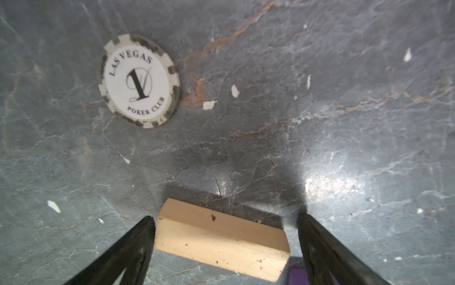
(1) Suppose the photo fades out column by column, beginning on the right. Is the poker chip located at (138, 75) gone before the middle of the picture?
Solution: No.
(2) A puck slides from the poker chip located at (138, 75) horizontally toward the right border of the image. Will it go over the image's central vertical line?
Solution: Yes.
